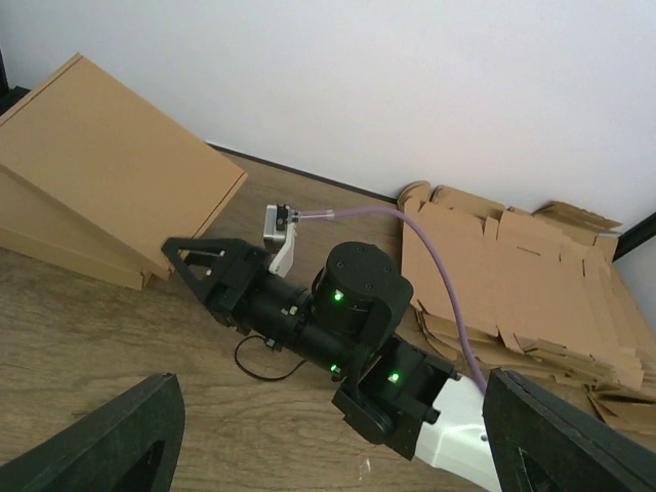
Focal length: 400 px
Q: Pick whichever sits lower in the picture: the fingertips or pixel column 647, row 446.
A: pixel column 647, row 446
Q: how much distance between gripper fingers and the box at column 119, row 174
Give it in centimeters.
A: 37.1 centimeters
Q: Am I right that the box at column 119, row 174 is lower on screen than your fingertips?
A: no
